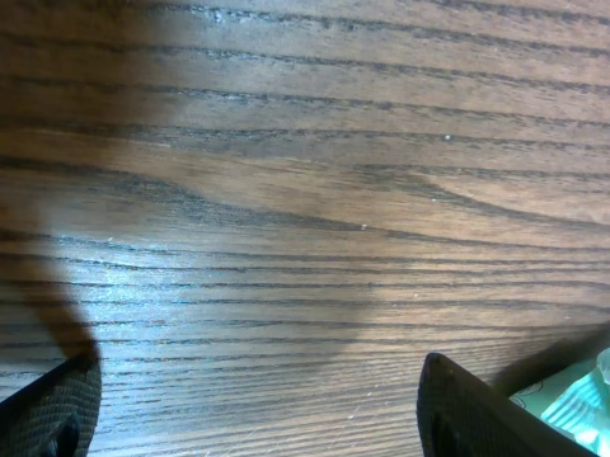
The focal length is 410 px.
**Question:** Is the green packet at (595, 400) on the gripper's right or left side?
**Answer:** right

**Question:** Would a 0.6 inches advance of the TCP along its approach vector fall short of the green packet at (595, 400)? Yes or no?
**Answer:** yes

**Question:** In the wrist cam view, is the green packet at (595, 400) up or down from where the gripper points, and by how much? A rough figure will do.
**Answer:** 2 inches down

